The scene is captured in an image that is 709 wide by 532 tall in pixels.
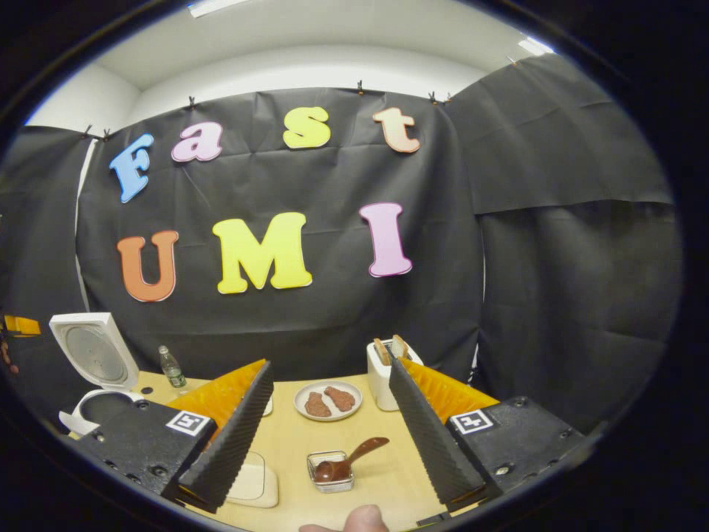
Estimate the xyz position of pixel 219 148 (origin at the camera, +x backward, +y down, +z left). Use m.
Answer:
(-0.770, -0.577, 0.552)

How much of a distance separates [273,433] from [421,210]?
3.380 ft

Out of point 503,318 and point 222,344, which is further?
point 503,318

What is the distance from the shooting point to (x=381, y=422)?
1.646 feet

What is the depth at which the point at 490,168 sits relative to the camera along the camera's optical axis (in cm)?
87.3

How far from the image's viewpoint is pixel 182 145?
0.705 meters

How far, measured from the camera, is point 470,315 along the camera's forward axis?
3.236ft

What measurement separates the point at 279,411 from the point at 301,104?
4.584ft

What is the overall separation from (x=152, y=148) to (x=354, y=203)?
0.988 meters

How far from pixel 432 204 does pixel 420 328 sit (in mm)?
604

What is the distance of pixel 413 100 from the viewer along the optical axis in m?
1.010

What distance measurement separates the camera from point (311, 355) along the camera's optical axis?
842 millimetres

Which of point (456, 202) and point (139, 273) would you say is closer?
point (139, 273)

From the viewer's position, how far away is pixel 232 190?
797 mm

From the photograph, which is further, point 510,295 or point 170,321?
point 510,295

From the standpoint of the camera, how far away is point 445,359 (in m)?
0.971

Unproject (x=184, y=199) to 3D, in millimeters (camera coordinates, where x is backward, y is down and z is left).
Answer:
(-737, -309, 669)

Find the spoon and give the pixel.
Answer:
(348, 459)
